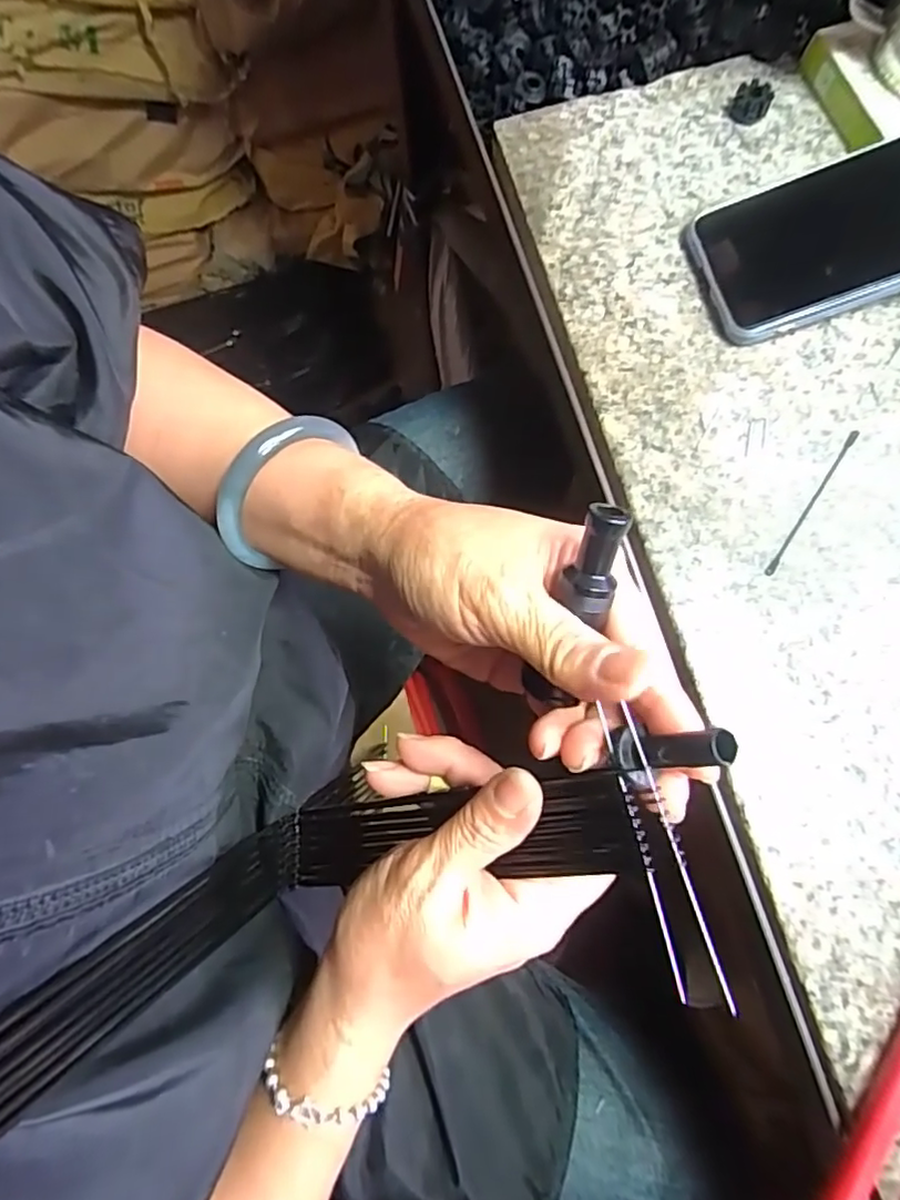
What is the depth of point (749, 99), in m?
0.335
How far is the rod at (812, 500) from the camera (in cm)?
29.3
